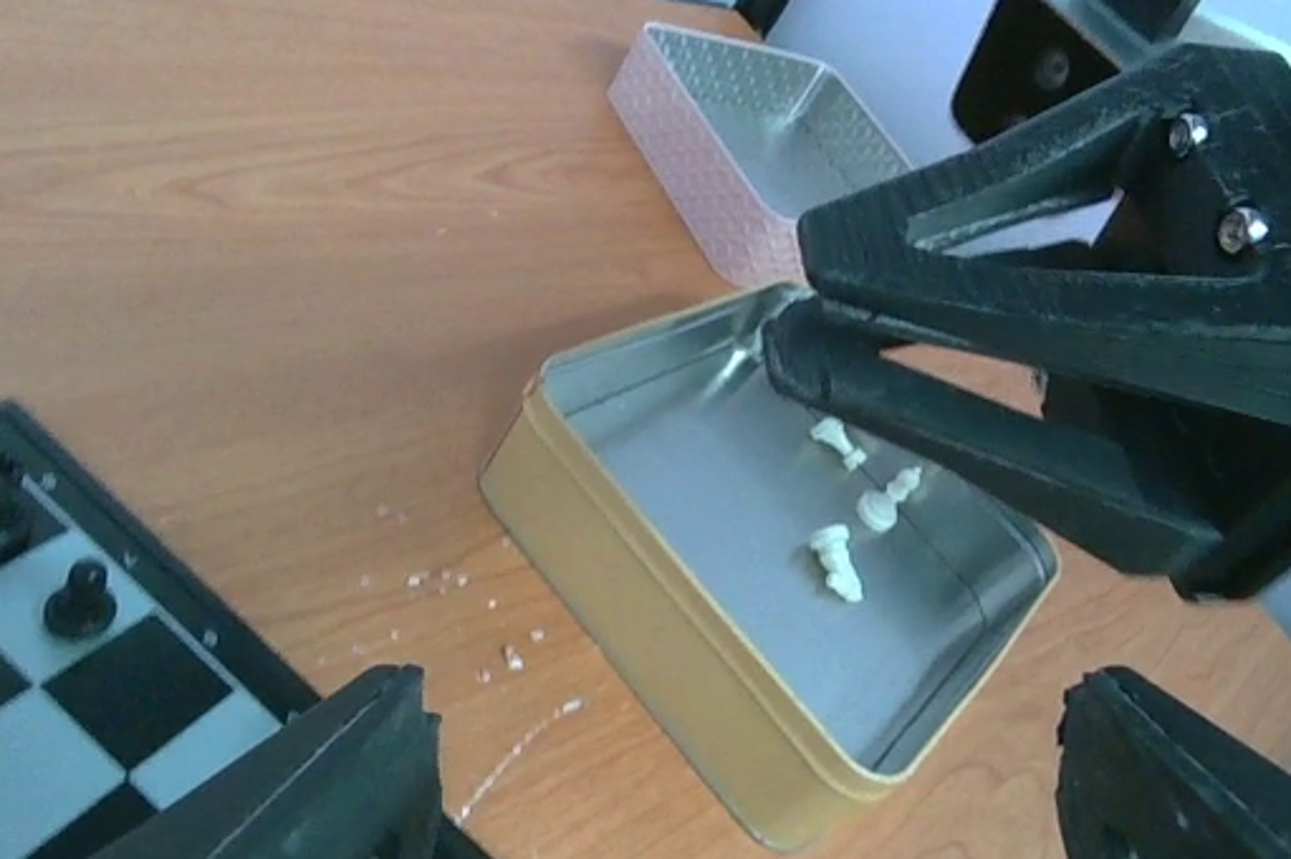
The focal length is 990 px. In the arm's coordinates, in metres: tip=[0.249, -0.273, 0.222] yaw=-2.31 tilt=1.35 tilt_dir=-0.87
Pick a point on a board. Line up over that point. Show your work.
Board: pixel (97, 731)
Spot straight below the gripper: below the image
Gap right in the image: about -0.072 m
Gap up in the image: about 0.074 m
Image right, in the arm's axes = (cos(yaw), sin(yaw)) = (cos(-2.31), sin(-2.31)) = (-0.674, -0.739)
Image up, in the arm's axes = (-sin(yaw), cos(yaw)) = (0.739, -0.674)
Move = gap right * image right + gap up * image up = -0.072 * (-0.674, -0.739) + 0.074 * (0.739, -0.674) = (0.103, 0.003) m
Target = tip + move = (0.249, -0.273) + (0.103, 0.003) = (0.352, -0.270) m
Distance to move = sqrt(0.103^2 + 0.003^2) = 0.103 m
Lined up already (within 0.02 m)? 0.103 >= 0.02, so no
